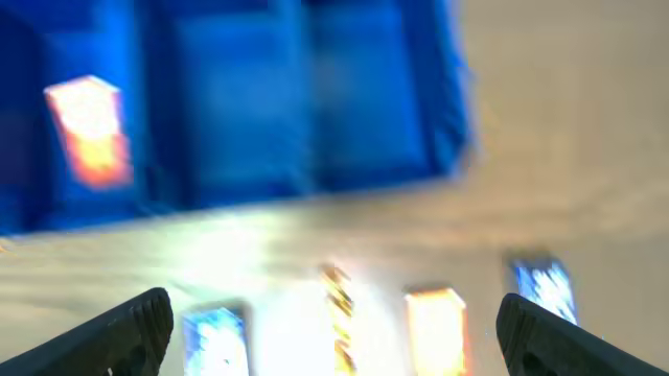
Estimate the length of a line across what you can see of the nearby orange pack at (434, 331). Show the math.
Actual size ≈ 4.7 cm
Opposite edges: (408, 331), (466, 331)
Apparent size = 466 - 408 = 58 px
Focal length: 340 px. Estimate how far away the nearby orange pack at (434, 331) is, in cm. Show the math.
Depth = focal length * actual size / apparent size = 340 * 4.7 / 58 = 27.6 cm
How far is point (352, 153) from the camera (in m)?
0.279
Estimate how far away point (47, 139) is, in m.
0.238
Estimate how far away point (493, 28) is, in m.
0.303
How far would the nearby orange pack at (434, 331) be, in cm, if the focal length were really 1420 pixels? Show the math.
Depth = focal length * actual size / apparent size = 1420 * 4.7 / 58 = 115.1 cm
